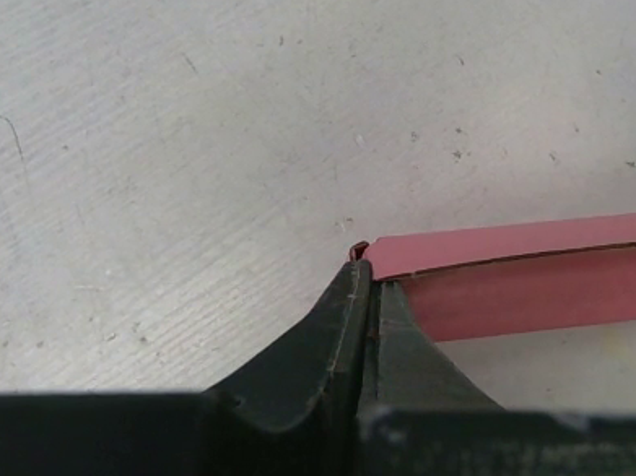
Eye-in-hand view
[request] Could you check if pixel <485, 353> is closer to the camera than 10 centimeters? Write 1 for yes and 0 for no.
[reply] 0
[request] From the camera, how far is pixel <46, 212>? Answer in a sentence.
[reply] It's 23.6 centimeters away.
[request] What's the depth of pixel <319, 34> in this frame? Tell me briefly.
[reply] Depth: 24.9 centimeters.
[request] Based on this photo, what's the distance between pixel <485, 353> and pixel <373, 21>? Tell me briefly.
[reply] Close to 13.6 centimeters.
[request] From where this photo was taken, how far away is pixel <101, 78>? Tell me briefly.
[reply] 24.5 centimeters from the camera.
